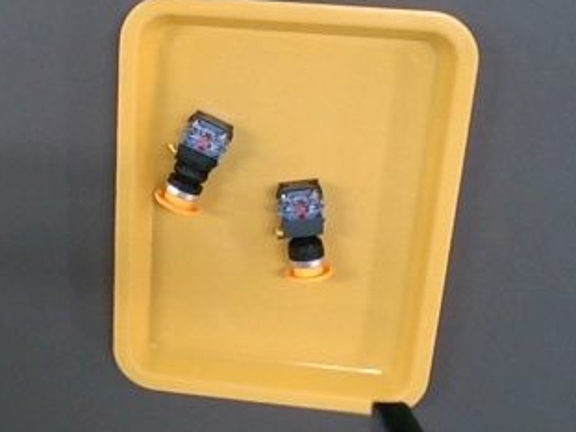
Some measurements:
Which is at less depth: the surface at (523, 73) or the surface at (547, 408)?
[A] the surface at (547, 408)
[B] the surface at (523, 73)
B
Which is at less depth: the surface at (28, 127) or the surface at (108, 425)?
[A] the surface at (108, 425)
[B] the surface at (28, 127)
B
What's the distance to the surface at (195, 121) from the camera position?
[A] 548 mm
[B] 1045 mm
A
Determine whether the surface at (184, 390) is positioned at a distance of less than 900 mm from the camera.
[A] No
[B] Yes
B
Camera-to-surface at (549, 210) range?
[A] 133 mm
[B] 601 mm
[C] 220 mm
[D] 363 mm
B
Q: distance between the surface at (549, 210) and the surface at (523, 73)?
[A] 225 mm
[B] 449 mm
[C] 113 mm
C
For the log: distance between the surface at (28, 127) and the surface at (108, 425)?
[A] 36 mm
[B] 290 mm
[C] 145 mm
[D] 72 mm
B
